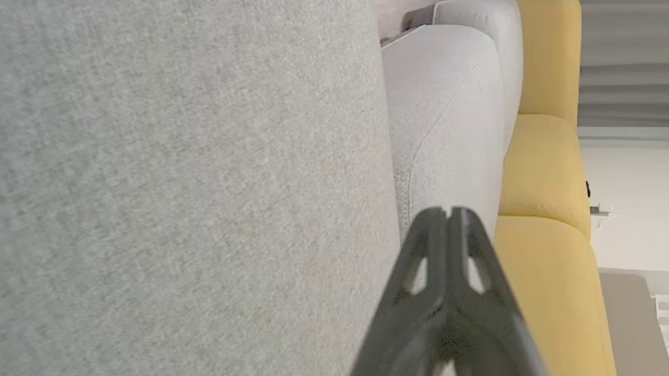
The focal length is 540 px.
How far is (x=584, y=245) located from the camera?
5.038 feet

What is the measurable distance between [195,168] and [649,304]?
6.256 ft

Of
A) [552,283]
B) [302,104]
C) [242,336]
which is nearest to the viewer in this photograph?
[242,336]

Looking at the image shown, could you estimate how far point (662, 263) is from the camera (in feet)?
6.027

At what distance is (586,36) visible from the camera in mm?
3230

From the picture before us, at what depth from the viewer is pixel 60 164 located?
13.2 centimetres

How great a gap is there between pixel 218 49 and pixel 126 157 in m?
0.051

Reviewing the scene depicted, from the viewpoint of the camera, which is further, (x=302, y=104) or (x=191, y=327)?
(x=302, y=104)

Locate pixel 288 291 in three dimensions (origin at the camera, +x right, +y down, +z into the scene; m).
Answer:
(-0.018, 0.042, 0.227)

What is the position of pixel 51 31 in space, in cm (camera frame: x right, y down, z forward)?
(-6.1, -3.4, 12.8)

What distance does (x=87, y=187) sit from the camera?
139 millimetres

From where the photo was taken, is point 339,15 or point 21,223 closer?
point 21,223

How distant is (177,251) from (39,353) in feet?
0.148

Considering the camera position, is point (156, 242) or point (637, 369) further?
point (637, 369)

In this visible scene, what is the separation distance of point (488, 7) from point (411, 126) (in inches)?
49.01

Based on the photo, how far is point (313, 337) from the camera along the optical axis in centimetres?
25.0

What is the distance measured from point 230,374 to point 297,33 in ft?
0.446

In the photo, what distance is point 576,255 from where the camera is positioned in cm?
146.2

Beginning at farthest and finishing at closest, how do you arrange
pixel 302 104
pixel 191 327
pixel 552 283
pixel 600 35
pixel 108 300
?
pixel 600 35 > pixel 552 283 > pixel 302 104 > pixel 191 327 > pixel 108 300

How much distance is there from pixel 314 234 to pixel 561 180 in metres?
1.847

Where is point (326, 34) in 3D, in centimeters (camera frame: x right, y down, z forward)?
(-0.3, -7.4, 26.2)

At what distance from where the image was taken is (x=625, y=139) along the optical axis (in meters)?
3.154

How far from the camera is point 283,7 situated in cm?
22.1
